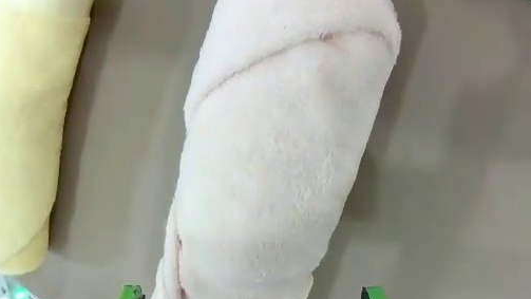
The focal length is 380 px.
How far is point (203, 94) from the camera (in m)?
0.14
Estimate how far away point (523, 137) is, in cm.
15.6
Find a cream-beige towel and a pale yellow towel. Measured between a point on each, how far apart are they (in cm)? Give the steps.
Cream-beige towel: pixel (278, 166), depth: about 13.2 cm
Pale yellow towel: pixel (20, 113), depth: about 20.0 cm
Gap in the image plane: about 16.1 cm
Depth gap = 20.0 - 13.2 = 6.8 cm
Total distance = sqrt(gap in the image plane^2 + depth gap^2) = sqrt(16.1^2 + 6.8^2) = 17.5 cm
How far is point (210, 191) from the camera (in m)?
0.14
